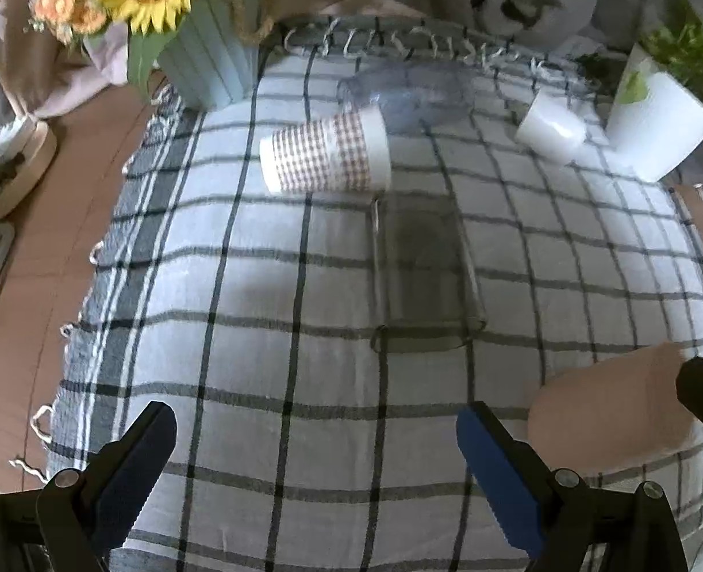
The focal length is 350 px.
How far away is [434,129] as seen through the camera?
337 millimetres

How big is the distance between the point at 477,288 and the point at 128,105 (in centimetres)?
49.6

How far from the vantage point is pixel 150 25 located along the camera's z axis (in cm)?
18.2

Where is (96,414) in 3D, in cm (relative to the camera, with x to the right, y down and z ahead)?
(-18.6, 9.3, 19.8)

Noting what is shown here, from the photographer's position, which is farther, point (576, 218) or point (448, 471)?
point (576, 218)

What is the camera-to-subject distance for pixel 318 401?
215mm

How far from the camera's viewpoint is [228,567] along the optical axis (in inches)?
6.34

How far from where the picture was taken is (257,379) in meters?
0.219

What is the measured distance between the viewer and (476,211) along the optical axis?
28.9 centimetres

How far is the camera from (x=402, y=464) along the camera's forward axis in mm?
199

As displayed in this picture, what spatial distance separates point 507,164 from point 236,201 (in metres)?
0.263

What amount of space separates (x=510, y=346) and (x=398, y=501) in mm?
132

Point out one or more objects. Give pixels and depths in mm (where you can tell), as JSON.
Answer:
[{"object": "clear smoky glass cup", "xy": [427, 275]}, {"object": "checked grey-and-white tablecloth", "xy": [263, 353], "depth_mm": 228}]

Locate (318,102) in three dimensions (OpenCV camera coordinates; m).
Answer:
(-0.032, -0.201, 0.351)

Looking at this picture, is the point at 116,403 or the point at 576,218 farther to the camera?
the point at 576,218

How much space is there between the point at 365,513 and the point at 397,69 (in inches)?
14.05

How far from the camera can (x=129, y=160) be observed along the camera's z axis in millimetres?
314

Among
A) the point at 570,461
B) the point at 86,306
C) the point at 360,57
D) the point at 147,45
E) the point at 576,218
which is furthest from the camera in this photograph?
the point at 360,57
